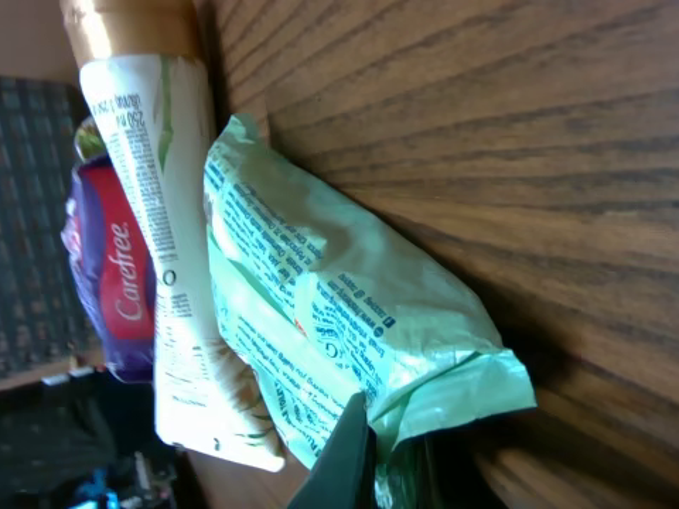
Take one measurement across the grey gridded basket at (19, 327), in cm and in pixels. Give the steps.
True span: about 35.3 cm
Edge pixels: (21, 79), (21, 371)
Apparent span = 371 - 79 = 292 px
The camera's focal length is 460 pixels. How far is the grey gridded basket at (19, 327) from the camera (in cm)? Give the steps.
Distance = focal length * true span / apparent span = 460 * 35.3 / 292 = 55.6 cm
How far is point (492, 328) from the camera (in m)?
0.077
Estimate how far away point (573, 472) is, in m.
0.075
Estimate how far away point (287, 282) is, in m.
0.103
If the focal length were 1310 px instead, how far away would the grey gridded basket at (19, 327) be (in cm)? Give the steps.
Distance = focal length * true span / apparent span = 1310 * 35.3 / 292 = 158.4 cm
